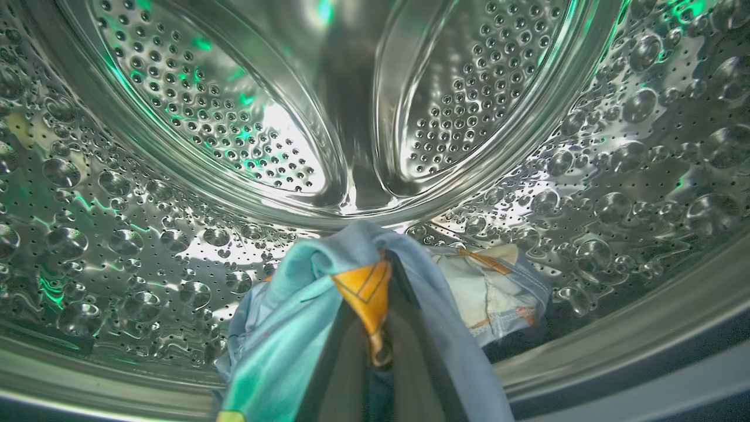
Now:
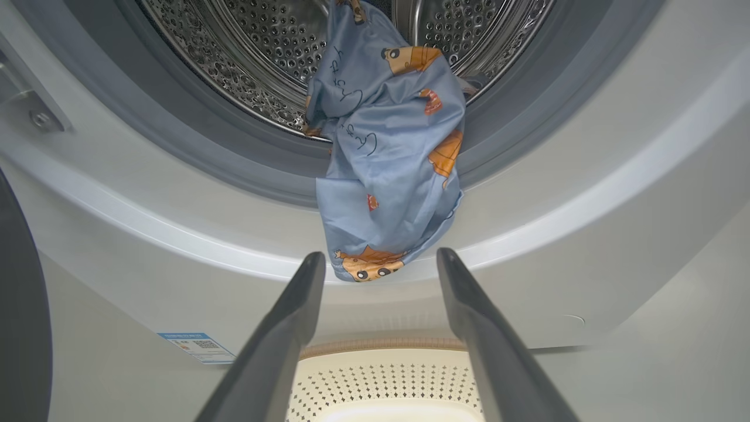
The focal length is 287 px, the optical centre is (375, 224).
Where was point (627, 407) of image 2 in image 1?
out of view
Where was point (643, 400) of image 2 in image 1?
out of view
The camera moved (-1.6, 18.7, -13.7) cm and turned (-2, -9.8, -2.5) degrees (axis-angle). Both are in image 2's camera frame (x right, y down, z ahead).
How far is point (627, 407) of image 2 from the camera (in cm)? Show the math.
Match in image 1: out of view, so can't triangulate
Depth by eye ~ 40.1 cm
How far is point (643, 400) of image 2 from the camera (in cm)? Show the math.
Match in image 1: out of view, so can't triangulate
Depth by eye ~ 40.8 cm
